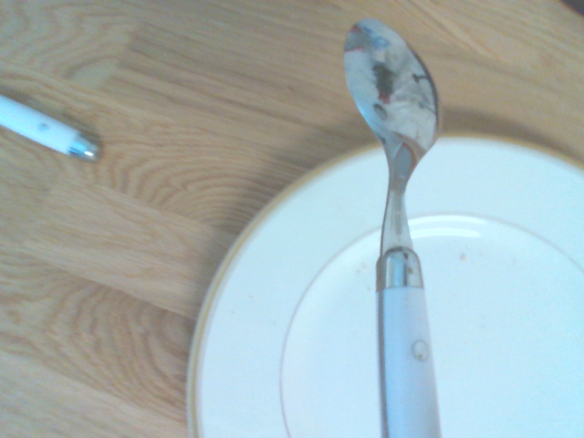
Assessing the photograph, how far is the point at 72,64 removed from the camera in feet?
1.103

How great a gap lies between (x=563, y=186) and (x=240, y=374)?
0.189m

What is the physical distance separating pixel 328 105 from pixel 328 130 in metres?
0.016

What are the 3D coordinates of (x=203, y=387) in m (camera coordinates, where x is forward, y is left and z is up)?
(0.268, 0.043, -0.084)

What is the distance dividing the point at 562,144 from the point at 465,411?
0.158m

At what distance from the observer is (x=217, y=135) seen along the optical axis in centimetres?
32.6

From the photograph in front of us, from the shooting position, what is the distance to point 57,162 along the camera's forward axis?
0.326 metres

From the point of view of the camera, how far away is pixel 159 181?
322 mm

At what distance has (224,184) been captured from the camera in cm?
32.0

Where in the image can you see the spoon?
[392,174]

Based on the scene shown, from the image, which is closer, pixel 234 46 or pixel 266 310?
pixel 266 310

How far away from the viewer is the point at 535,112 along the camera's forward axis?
0.320 metres

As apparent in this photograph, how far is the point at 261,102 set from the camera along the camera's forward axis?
0.328 meters

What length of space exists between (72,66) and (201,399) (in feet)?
0.690

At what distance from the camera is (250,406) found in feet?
0.895

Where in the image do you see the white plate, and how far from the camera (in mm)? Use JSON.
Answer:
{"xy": [265, 329], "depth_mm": 280}

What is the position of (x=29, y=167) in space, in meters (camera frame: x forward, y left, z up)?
(0.326, 0.154, 0.027)
